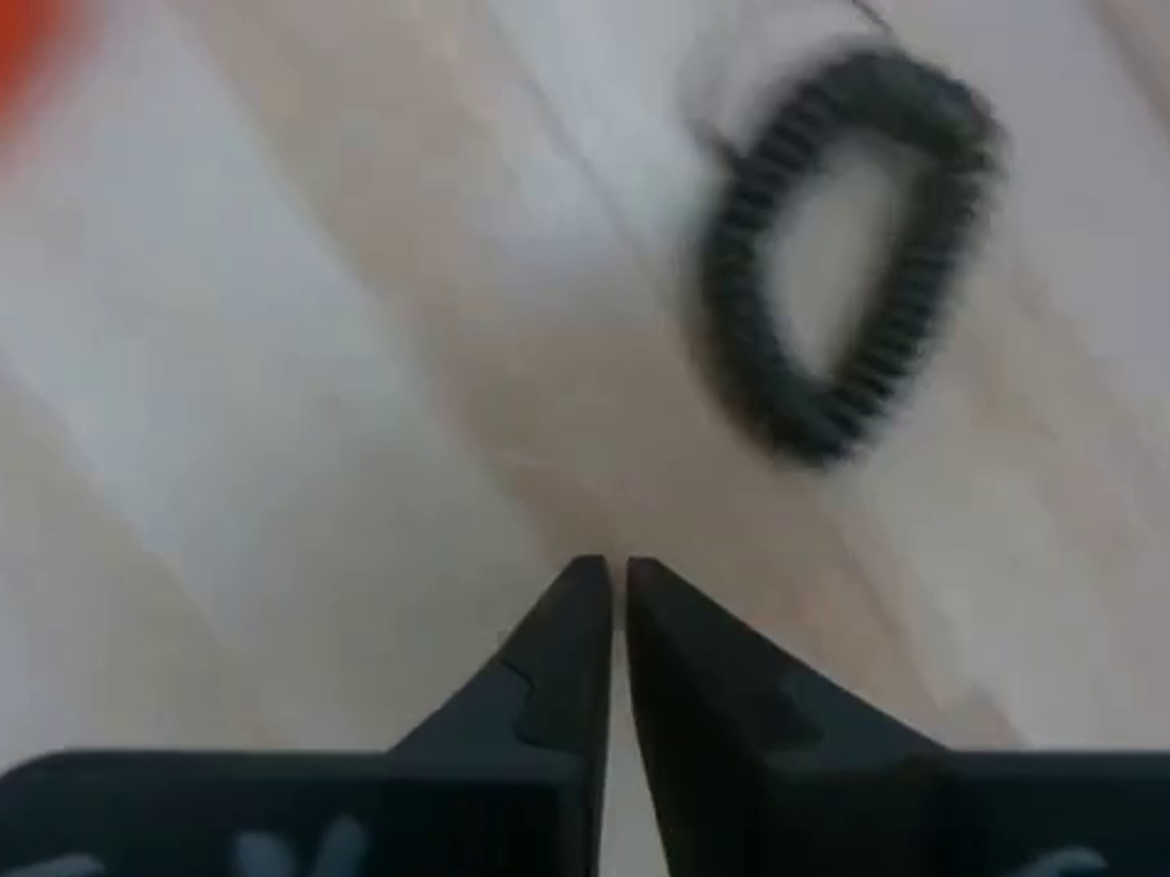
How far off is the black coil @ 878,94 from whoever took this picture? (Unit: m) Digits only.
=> 0.108
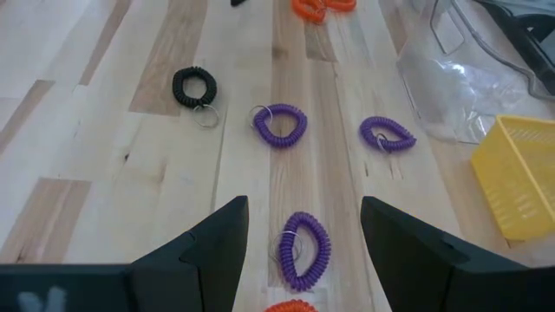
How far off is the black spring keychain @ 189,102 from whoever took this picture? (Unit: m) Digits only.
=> 0.266
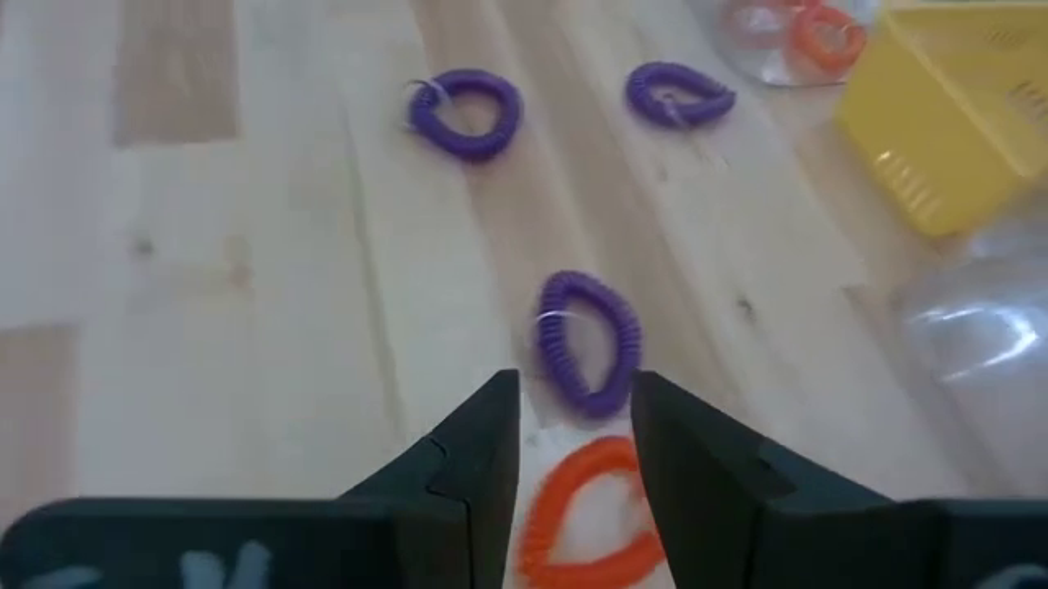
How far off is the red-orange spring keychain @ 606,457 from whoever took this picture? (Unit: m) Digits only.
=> 0.174
